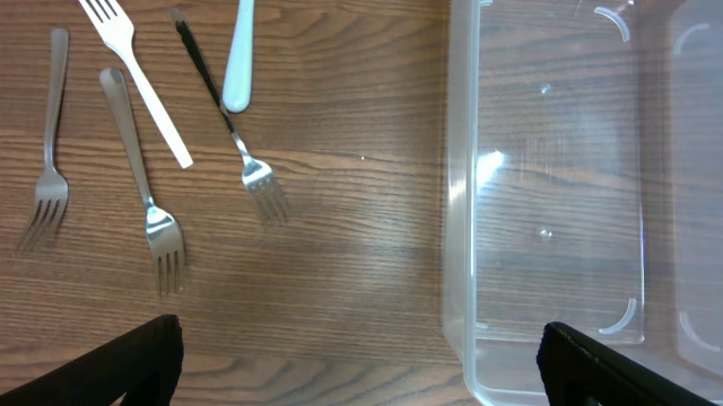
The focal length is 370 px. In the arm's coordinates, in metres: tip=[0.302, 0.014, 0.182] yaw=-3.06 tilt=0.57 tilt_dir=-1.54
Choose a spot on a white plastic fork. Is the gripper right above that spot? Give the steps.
White plastic fork: at (109, 26)
Going straight down, the gripper lands at: (353, 276)
Error right in the image ~ -0.202 m
Error up in the image ~ 0.201 m
Image right, in the arm's axes = (cos(yaw), sin(yaw)) = (cos(-3.06), sin(-3.06)) = (-0.997, -0.082)
Image up, in the arm's axes = (-sin(yaw), cos(yaw)) = (0.082, -0.997)
Move = error right * image right + error up * image up = -0.202 * (-0.997, -0.082) + 0.201 * (0.082, -0.997) = (0.218, -0.184) m
Target = tip + move = (0.302, 0.014) + (0.218, -0.184) = (0.520, -0.170) m
Distance to move = sqrt(0.218**2 + (-0.184)**2) = 0.285 m
Lined up (within 0.02 m)? 0.285 >= 0.02, so no
